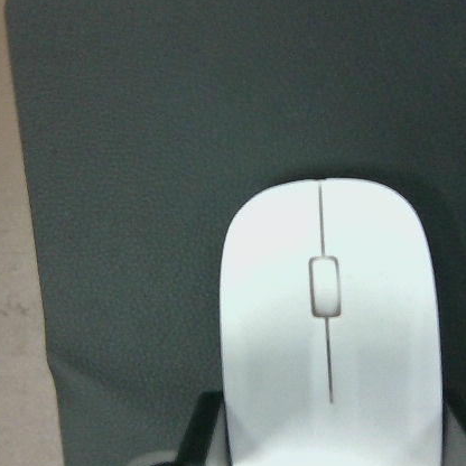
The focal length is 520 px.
- Which way, up or down in the wrist camera picture, should the jaws move so they point straight at the white mouse at (332, 346)?
A. down
B. up
- B.
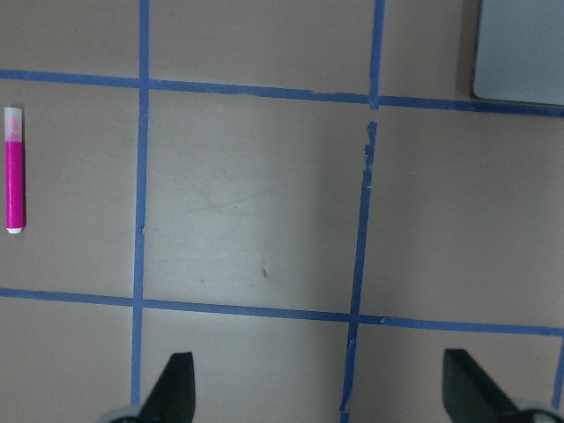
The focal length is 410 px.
- Which way, up or down in the wrist camera picture, should the jaws move so they point straight at the magenta pen at (12, 114)?
A. down
B. up
- B.
